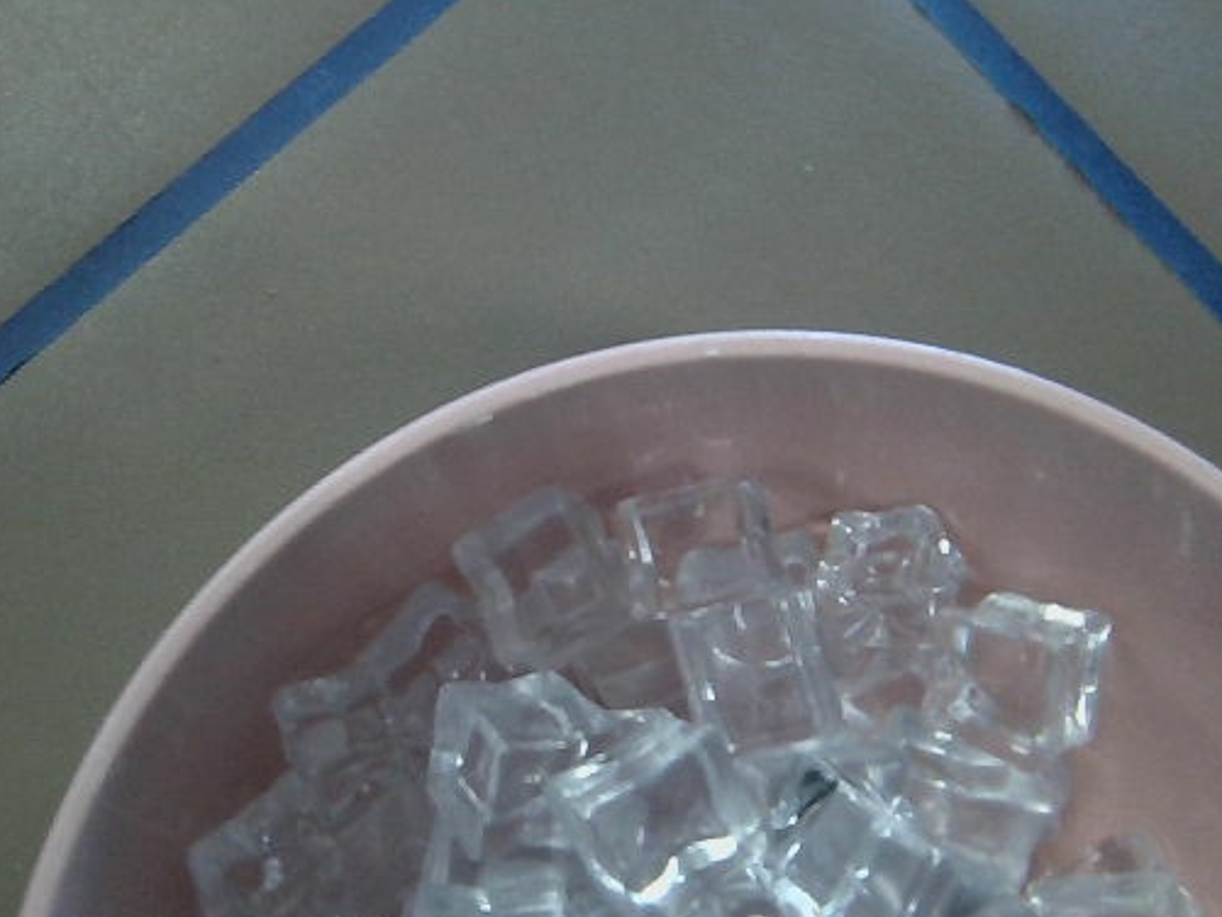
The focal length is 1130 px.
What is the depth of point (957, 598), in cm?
19.5
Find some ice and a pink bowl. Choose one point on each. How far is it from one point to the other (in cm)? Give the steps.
Ice: pixel (752, 667), depth ≈ 18.7 cm
Pink bowl: pixel (1071, 503), depth ≈ 16.7 cm
Gap in the image plane ≈ 5.1 cm
Depth gap = 18.7 - 16.7 = 2.0 cm
Distance = √(gap in the image plane² + depth gap²) = √(5.1² + 2.0²) = 5.5 cm
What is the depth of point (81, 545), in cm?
24.2
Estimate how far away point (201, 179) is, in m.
0.25
